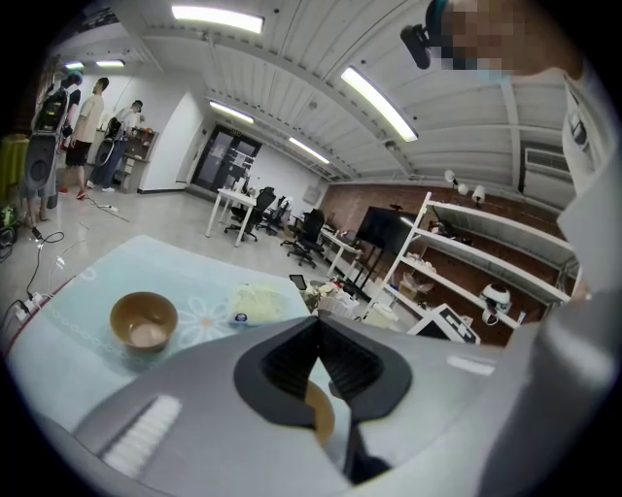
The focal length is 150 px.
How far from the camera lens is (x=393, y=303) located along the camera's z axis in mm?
2134

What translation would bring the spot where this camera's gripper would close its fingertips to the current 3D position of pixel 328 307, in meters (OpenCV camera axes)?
(0.128, 0.487, 1.117)

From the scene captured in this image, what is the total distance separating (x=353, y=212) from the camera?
387.7 centimetres

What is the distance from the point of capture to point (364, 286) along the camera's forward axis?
2.779 m

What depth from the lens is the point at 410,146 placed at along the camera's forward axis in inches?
77.41

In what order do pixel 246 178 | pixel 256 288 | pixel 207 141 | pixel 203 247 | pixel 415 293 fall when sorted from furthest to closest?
pixel 207 141
pixel 246 178
pixel 203 247
pixel 415 293
pixel 256 288

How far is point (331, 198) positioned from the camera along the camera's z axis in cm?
498.1

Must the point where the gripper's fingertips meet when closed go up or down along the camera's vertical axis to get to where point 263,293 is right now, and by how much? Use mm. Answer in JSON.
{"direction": "down", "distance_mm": 56}

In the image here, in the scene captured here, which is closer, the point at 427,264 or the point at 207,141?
the point at 427,264

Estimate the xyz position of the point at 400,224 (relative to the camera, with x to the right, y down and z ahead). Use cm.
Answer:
(139.5, -34.8, 211.5)

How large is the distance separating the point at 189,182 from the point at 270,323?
18.964ft

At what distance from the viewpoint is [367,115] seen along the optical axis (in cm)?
179.1

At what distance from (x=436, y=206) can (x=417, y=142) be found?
1247mm

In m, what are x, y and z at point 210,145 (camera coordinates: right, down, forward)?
(-3.452, -3.403, 3.681)

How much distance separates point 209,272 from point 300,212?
5.107 m

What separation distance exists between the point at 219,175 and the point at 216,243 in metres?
3.650

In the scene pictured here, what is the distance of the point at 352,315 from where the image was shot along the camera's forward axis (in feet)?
3.504

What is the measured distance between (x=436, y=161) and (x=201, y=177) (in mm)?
6369

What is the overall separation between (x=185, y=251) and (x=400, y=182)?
140.70 inches

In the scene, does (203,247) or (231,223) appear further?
(231,223)

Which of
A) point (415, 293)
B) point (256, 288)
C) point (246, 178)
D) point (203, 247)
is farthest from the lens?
point (246, 178)

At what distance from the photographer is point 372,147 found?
259.4 cm

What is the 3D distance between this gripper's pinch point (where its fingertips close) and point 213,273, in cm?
43.1

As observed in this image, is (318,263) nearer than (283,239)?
Yes

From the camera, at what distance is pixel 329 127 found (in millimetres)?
2598

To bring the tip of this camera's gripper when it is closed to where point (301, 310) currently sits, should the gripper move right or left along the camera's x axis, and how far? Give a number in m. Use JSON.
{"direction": "left", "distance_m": 0.047}

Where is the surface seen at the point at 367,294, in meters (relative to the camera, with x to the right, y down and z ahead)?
(1.056, 0.942, 2.662)
